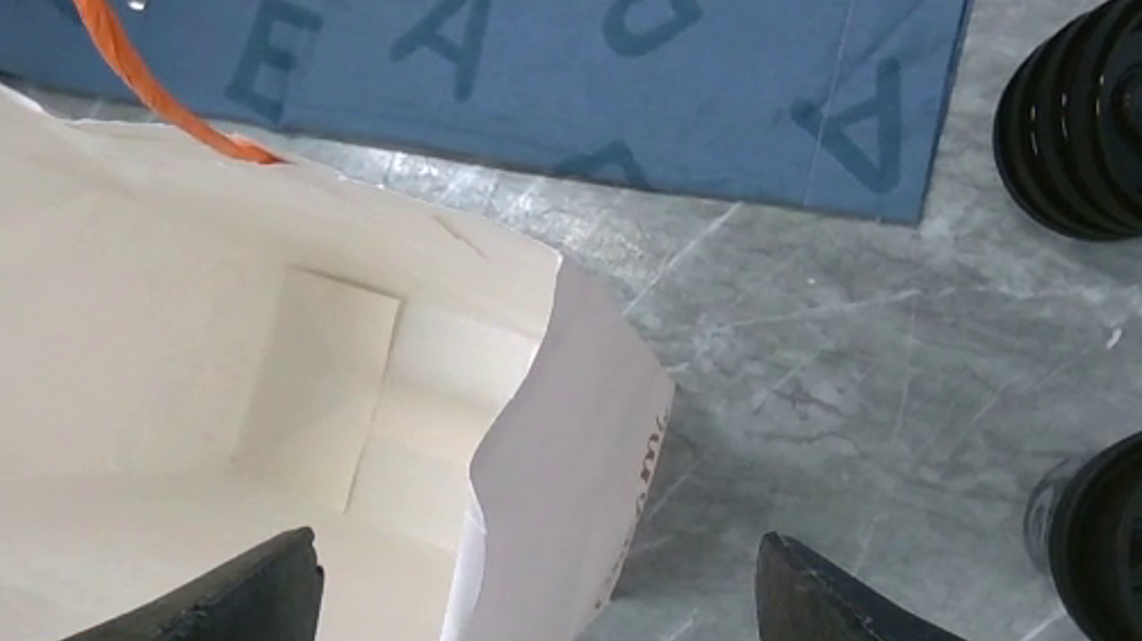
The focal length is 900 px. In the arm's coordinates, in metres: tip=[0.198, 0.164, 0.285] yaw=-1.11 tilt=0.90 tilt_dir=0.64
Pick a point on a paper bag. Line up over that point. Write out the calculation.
Paper bag: at (119, 352)
Where the gripper would land: (691, 487)
Offset right in the image ≈ -0.207 m
Offset up in the image ≈ 0.055 m
Image right, in the arm's axes = (cos(yaw), sin(yaw)) = (cos(-1.11), sin(-1.11)) = (0.445, -0.896)
Image up, in the arm's axes = (-sin(yaw), cos(yaw)) = (0.896, 0.445)
Move = offset right × image right + offset up × image up = -0.207 × (0.445, -0.896) + 0.055 × (0.896, 0.445) = (-0.043, 0.210) m
Goal = tip + move = (0.198, 0.164) + (-0.043, 0.210) = (0.155, 0.374) m
Length of the move = √((-0.043)² + 0.210²) = 0.214 m
Lined up to begin with (within 0.02 m)? 0.214 ≥ 0.02, so no
